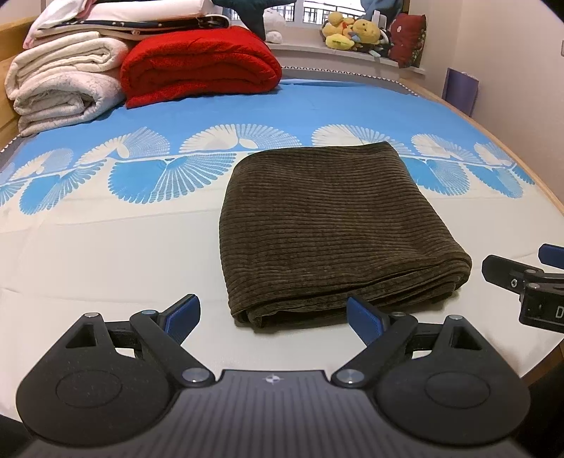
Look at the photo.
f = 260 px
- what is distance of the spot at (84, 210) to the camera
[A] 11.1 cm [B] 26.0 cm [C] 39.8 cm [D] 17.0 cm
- C
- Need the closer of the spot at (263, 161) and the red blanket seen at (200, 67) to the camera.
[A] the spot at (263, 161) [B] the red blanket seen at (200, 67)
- A
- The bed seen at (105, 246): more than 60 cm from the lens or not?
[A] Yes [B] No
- B
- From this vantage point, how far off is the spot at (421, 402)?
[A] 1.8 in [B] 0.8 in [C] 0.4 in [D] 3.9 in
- A
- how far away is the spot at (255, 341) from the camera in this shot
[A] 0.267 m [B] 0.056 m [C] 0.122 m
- A
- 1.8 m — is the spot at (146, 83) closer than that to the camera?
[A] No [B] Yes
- B
